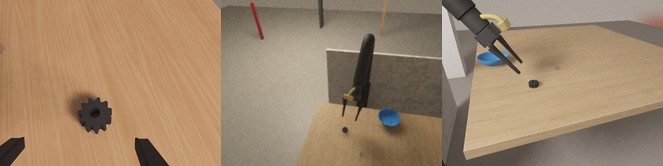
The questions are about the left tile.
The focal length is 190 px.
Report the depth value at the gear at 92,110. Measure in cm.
19.2 centimetres
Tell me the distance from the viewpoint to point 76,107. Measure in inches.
8.1 inches
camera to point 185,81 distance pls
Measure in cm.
22.1 centimetres
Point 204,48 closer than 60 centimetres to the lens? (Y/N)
Y
